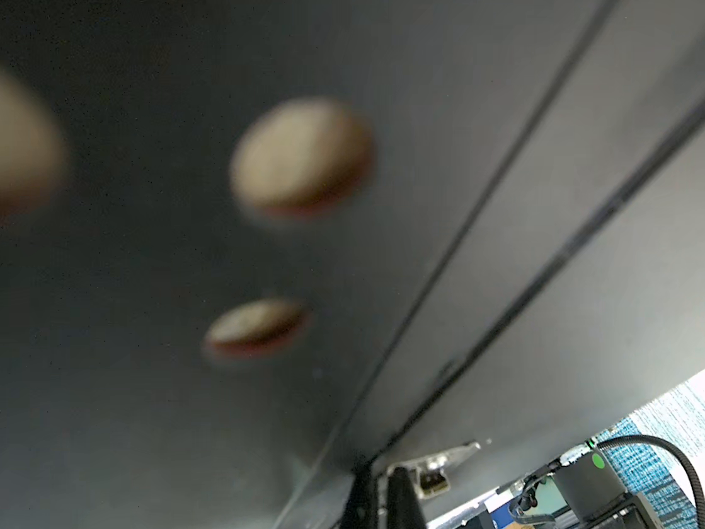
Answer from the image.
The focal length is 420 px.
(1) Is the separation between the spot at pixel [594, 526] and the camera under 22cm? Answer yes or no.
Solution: No.
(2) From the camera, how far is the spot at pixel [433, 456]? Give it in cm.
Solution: 11.1cm.
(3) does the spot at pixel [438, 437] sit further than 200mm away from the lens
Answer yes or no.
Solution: No.
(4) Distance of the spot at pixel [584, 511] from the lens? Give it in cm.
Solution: 41.6cm.
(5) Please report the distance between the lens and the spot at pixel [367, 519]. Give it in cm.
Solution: 7.7cm.
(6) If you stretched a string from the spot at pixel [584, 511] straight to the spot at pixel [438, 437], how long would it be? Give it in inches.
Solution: 17.1in.
